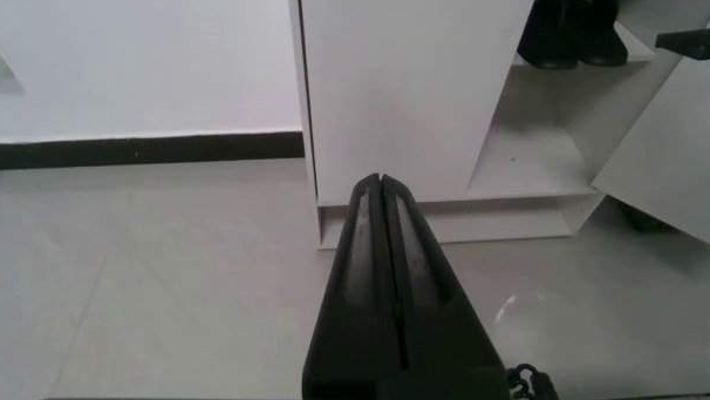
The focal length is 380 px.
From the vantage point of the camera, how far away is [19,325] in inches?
20.69

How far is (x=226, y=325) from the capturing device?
53.2 centimetres

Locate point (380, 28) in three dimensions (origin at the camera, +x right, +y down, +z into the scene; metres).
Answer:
(0.022, -0.153, 0.341)

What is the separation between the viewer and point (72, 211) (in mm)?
639

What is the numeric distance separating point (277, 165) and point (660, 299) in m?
0.657

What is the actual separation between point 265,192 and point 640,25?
581mm

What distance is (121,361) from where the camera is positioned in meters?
0.498

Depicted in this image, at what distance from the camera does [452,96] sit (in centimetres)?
40.4

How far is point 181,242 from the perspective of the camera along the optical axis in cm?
60.9

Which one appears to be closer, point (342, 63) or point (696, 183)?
point (342, 63)

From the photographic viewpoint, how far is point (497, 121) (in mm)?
624

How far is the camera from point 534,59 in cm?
42.6

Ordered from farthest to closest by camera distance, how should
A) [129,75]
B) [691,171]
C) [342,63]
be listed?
[129,75], [691,171], [342,63]

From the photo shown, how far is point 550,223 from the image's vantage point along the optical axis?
2.116ft

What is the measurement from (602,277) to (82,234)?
2.757 feet

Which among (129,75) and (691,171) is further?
(129,75)

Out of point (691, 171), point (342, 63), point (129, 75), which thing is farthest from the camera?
point (129, 75)

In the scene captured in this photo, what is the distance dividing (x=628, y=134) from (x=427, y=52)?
28.9 cm

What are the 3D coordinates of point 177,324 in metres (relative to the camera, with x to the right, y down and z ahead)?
(-0.251, 0.176, 0.531)

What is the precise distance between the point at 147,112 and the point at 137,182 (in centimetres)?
13.0

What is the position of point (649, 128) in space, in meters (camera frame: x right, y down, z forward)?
(0.347, -0.084, 0.450)

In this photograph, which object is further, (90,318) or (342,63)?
(90,318)

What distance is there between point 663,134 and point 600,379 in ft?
1.056
